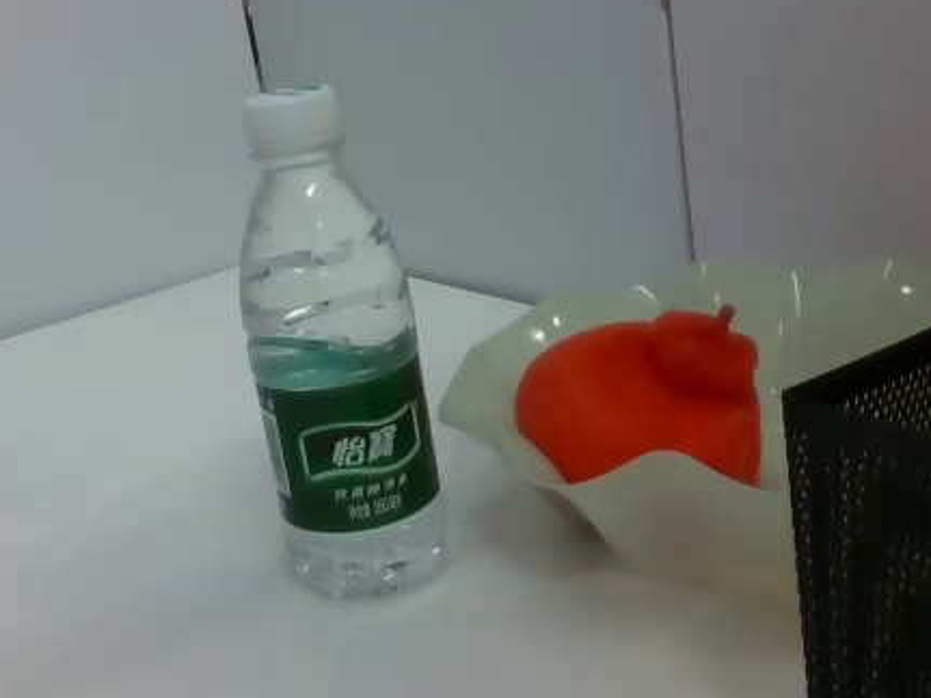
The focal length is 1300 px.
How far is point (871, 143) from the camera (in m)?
0.54
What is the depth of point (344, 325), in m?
0.43
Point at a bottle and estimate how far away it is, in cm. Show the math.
Pixel: (325, 288)
Endpoints: (292, 88), (372, 594)
Size in the image = √((372 − 292)² + (594 − 88)²) = 512 px
True size ≈ 17.6 cm
Depth = focal length × true size / size in the image = 1300 × 17.6 / 512 = 44.7 cm
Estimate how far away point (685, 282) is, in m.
0.57
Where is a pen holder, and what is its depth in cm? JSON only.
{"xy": [901, 439], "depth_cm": 27.0}
